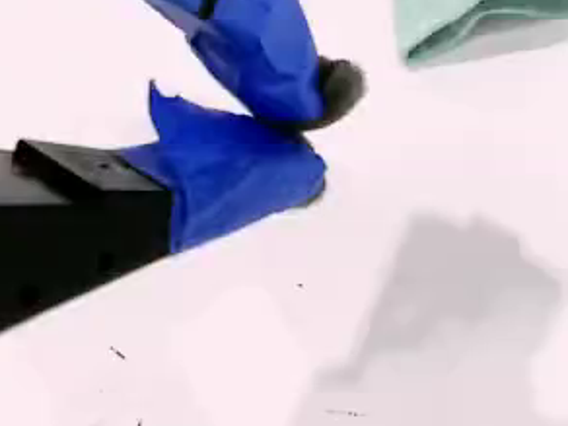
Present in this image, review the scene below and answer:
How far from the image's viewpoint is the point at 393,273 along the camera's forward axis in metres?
0.165

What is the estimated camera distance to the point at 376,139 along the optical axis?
165 millimetres

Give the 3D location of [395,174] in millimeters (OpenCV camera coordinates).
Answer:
(24, -8, 163)

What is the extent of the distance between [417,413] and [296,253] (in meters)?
0.045

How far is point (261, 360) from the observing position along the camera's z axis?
0.614 feet

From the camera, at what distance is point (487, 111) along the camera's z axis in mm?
151

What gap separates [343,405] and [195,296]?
0.159 ft

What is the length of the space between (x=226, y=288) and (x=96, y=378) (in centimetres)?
5.7

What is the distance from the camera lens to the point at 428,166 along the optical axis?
6.23 inches

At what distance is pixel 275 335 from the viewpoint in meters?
0.184

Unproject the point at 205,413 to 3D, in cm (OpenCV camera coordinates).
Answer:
(-2.0, 5.1, 19.8)

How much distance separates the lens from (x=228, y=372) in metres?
0.194

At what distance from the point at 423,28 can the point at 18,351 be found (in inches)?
6.45

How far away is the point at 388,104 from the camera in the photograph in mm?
163

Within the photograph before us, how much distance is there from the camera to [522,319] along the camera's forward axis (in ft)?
0.490

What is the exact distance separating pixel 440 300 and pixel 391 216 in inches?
0.81

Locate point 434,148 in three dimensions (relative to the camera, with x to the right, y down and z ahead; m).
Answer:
(0.031, -0.013, 0.158)
